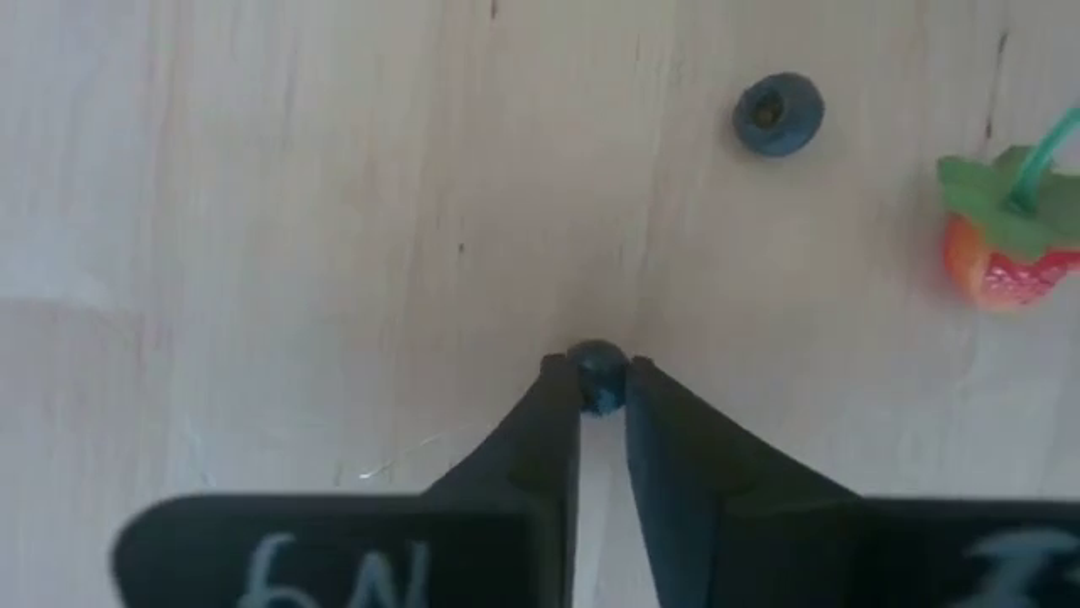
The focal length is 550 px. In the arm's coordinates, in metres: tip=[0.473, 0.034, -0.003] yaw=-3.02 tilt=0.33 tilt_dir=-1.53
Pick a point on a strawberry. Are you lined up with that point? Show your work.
Strawberry: at (1008, 254)
Where the gripper would land: (591, 394)
Gap right in the image ~ 0.068 m
Gap up in the image ~ 0.027 m
Image right, in the arm's axes = (cos(yaw), sin(yaw)) = (cos(-3.02), sin(-3.02)) = (-0.993, -0.121)
Image up, in the arm's axes = (-sin(yaw), cos(yaw)) = (0.121, -0.993)
Move = gap right * image right + gap up * image up = 0.068 * (-0.993, -0.121) + 0.027 * (0.121, -0.993) = (-0.064, -0.035) m
Target = tip + move = (0.473, 0.034) + (-0.064, -0.035) = (0.409, -0.001) m
Length of the move = sqrt((-0.064)**2 + (-0.035)**2) = 0.073 m
Lined up (within 0.02 m)? 0.073 >= 0.02, so no
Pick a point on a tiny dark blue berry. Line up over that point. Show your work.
Tiny dark blue berry: at (594, 370)
Where the gripper would land: (591, 394)
Gap right in the image ~ 0.000 m
Gap up in the image ~ 0.005 m
Image right, in the arm's axes = (cos(yaw), sin(yaw)) = (cos(-3.02), sin(-3.02)) = (-0.993, -0.121)
Image up, in the arm's axes = (-sin(yaw), cos(yaw)) = (0.121, -0.993)
Move = gap right * image right + gap up * image up = 0.000 * (-0.993, -0.121) + 0.005 * (0.121, -0.993) = (0.001, -0.005) m
Target = tip + move = (0.473, 0.034) + (0.001, -0.005) = (0.474, 0.029) m
Length of the move = sqrt(0.001**2 + (-0.005)**2) = 0.005 m
Lined up already (within 0.02 m)? 0.005 < 0.02, so yes
